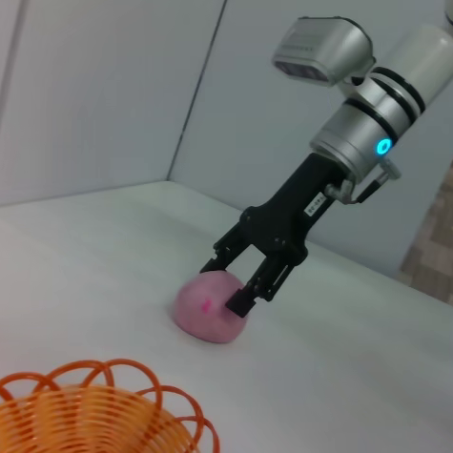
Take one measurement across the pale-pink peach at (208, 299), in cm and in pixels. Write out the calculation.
Physical span ≈ 5.8 cm
Edge pixels: (208, 272), (208, 341)
Span in pixels = 341 - 272 = 69 px
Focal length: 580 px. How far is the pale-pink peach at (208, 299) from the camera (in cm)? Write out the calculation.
Depth = focal length × physical span / span in pixels = 580 × 5.8 / 69 = 48.8 cm
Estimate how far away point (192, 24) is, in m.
0.787
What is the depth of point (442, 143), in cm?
79.4
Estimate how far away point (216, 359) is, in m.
0.467
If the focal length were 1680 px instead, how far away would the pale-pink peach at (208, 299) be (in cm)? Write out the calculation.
Depth = focal length × physical span / span in pixels = 1680 × 5.8 / 69 = 141.2 cm
